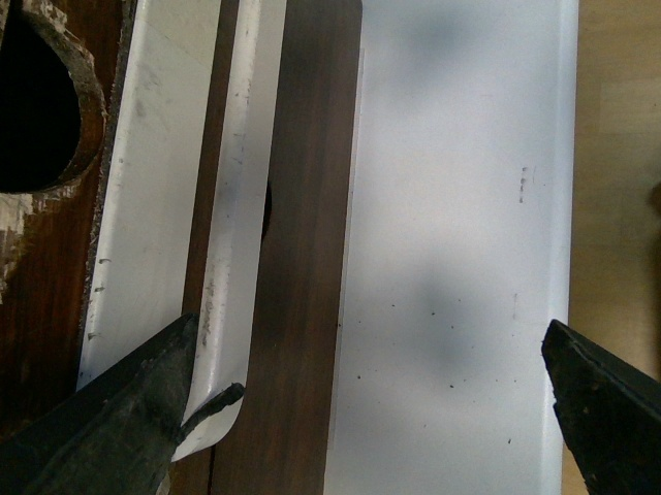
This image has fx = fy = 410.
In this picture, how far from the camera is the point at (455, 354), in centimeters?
Maybe 22.5 centimetres.

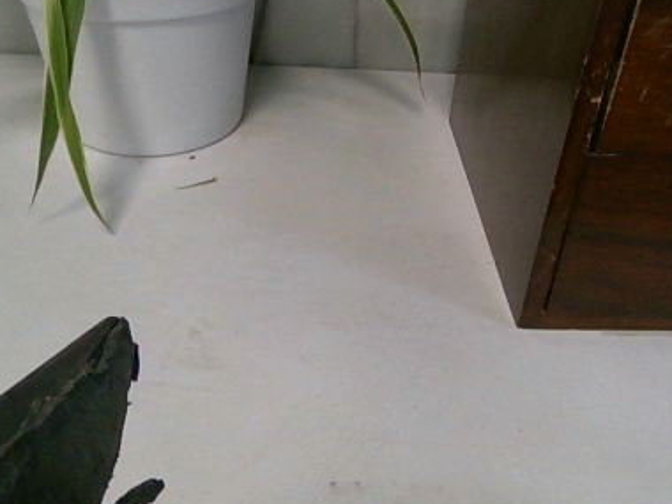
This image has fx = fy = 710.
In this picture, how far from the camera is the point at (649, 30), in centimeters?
Maybe 27.7 centimetres.

